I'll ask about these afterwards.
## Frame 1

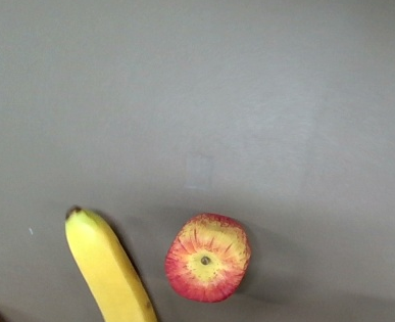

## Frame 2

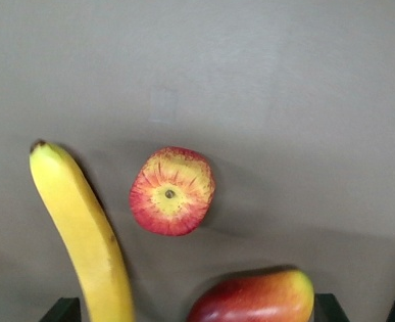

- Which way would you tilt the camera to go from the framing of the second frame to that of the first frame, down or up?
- up
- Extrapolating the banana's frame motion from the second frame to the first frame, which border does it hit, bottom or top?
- bottom
